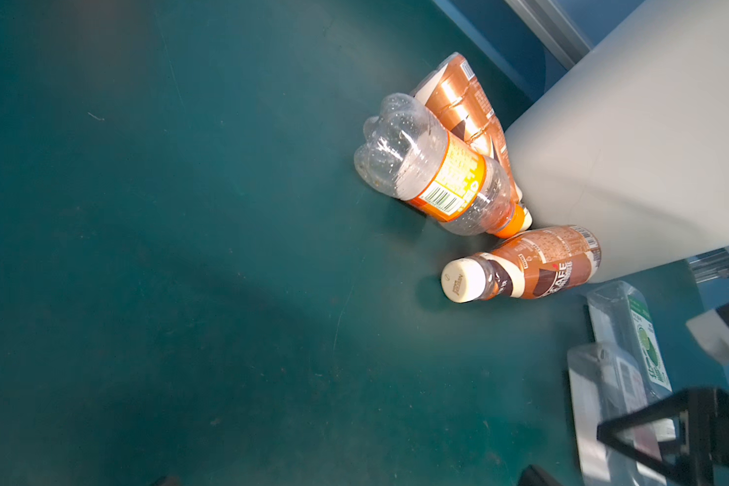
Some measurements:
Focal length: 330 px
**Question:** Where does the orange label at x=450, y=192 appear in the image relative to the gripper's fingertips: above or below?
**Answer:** above

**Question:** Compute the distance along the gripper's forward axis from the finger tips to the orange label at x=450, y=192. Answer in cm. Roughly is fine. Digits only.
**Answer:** 18

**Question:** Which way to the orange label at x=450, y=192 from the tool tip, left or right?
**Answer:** right

